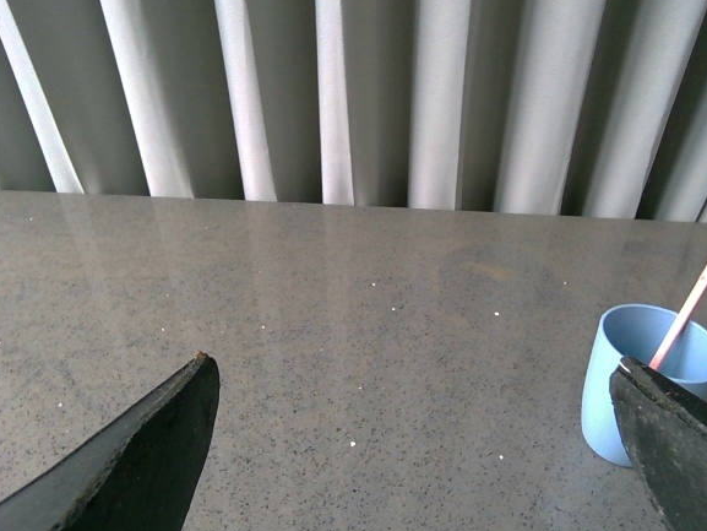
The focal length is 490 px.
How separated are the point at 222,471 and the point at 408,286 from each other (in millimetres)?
290

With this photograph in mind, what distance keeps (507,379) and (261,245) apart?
360 mm

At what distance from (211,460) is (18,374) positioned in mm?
217

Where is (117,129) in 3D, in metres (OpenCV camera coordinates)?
(-0.357, -0.205, 0.743)

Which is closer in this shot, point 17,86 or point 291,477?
point 291,477

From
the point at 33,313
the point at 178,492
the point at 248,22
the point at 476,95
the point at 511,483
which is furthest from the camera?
the point at 476,95

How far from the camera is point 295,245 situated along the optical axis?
0.647 m

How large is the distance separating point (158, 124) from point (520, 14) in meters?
0.502

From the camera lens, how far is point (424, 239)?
66.2cm

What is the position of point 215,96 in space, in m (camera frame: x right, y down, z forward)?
(-0.199, -0.243, 0.708)

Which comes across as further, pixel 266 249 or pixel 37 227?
pixel 37 227

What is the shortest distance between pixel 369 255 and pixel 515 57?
321mm

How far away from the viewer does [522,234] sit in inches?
26.60

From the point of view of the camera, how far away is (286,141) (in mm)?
703

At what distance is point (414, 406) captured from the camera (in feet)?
1.341

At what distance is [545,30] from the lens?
1.920 ft

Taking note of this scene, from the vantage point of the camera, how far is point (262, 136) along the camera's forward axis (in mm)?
686

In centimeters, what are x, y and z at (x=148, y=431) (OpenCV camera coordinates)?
(-3.1, 2.5, 7.5)

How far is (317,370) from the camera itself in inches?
17.52

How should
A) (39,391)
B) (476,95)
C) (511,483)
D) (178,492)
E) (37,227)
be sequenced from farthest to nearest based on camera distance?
1. (37,227)
2. (476,95)
3. (39,391)
4. (511,483)
5. (178,492)

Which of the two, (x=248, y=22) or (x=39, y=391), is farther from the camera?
(x=248, y=22)

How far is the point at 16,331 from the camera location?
499 mm

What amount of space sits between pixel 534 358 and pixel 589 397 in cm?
9.8
